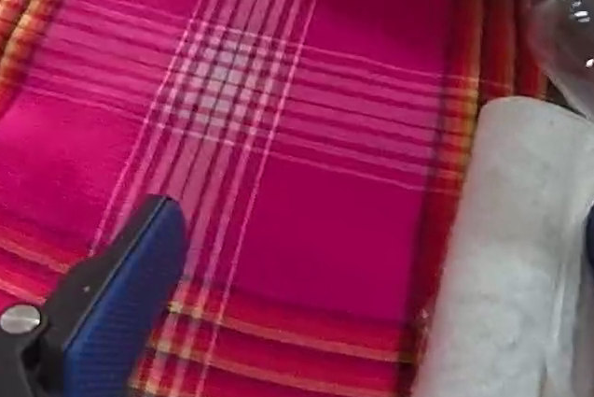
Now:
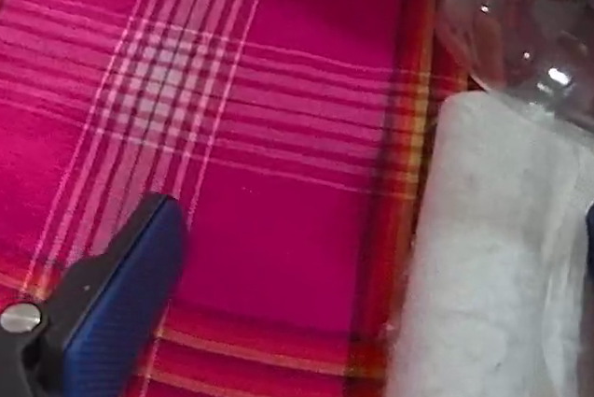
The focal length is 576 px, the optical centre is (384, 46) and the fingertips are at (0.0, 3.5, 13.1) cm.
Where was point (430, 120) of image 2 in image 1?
[475, 123]
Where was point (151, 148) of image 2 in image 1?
[212, 141]
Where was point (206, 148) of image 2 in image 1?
[266, 143]
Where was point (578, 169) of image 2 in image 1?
out of view
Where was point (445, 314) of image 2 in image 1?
[465, 296]
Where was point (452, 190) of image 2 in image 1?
[480, 185]
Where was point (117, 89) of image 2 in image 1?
[177, 86]
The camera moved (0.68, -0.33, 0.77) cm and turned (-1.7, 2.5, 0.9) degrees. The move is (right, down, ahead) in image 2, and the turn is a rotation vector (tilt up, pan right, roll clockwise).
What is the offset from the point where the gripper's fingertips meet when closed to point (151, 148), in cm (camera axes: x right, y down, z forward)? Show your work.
Match in image 1: (212, 141)
Lens distortion: too large to triangulate
Estimated depth ~ 12.1 cm
Right of the camera ~ -5.2 cm
Down from the camera ~ 2.3 cm
Offset = (right, down, depth) - fingertips = (-5.2, 2.3, 12.1) - (0.0, 3.5, 13.1) = (-5.2, -1.2, -1.0) cm
If I closed now, would that point be between the fingertips? no
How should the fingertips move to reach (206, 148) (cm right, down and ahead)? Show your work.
Match in image 1: (266, 143)
Lens distortion: too large to triangulate
Estimated depth ~ 12.4 cm
Right of the camera ~ -4.0 cm
Down from the camera ~ 2.3 cm
Offset = (right, down, depth) - fingertips = (-4.0, 2.3, 12.4) - (0.0, 3.5, 13.1) = (-4.0, -1.2, -0.7) cm
If I closed now, would that point be between the fingertips? maybe
